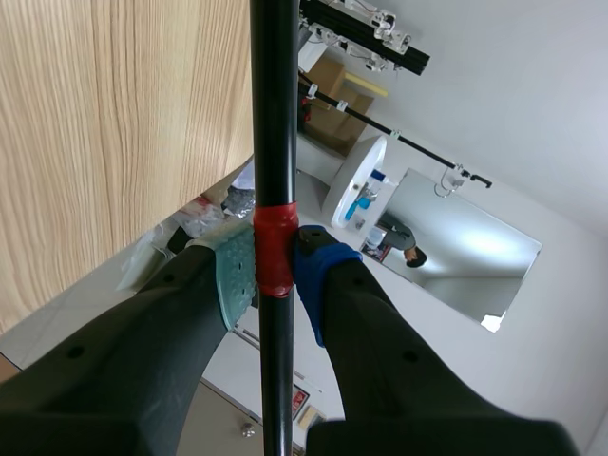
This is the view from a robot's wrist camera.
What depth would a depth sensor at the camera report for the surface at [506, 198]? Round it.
225 cm

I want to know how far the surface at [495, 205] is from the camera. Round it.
226 cm

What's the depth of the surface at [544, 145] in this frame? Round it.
174 cm

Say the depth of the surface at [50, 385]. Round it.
6 cm

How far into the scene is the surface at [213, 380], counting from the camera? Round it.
218 cm

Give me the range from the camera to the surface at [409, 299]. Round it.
224 cm

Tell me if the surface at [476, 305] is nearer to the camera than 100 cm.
No

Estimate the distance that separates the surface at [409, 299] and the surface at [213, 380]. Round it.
126 cm

